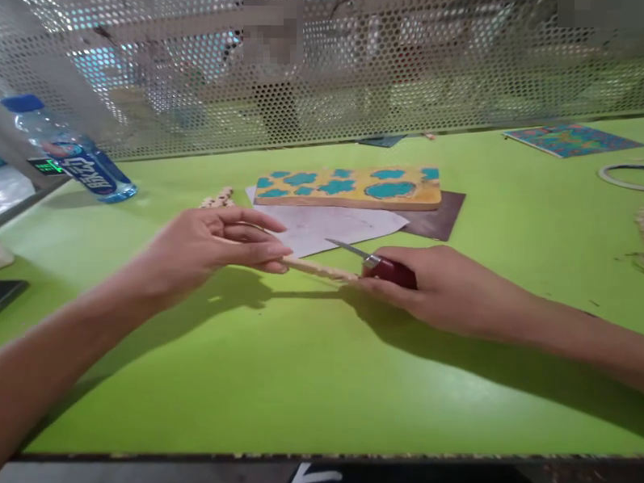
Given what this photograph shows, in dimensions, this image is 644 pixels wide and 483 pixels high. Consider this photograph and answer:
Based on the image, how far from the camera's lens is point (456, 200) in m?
0.378

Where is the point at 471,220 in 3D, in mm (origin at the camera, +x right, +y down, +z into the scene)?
(193, -38, 343)

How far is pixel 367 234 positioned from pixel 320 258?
7.4cm

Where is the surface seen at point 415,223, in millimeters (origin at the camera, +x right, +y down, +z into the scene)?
(121, -32, 340)

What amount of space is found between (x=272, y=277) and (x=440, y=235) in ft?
0.692

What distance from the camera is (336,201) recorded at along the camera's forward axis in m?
0.376

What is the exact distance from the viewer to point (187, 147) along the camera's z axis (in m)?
0.587

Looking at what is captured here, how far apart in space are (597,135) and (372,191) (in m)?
0.513

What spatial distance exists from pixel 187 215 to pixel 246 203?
0.759ft

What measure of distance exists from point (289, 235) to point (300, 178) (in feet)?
0.524

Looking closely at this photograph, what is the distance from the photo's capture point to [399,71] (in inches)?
21.62

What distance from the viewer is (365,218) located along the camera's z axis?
0.351m

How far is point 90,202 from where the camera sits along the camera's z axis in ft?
1.510

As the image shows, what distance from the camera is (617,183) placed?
398 millimetres

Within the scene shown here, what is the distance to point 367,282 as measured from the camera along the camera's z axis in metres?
0.228

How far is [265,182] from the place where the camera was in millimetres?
425

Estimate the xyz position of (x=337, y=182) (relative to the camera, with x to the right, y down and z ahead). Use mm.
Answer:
(24, -124, 404)

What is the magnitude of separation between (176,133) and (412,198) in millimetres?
578

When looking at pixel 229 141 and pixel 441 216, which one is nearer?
pixel 441 216
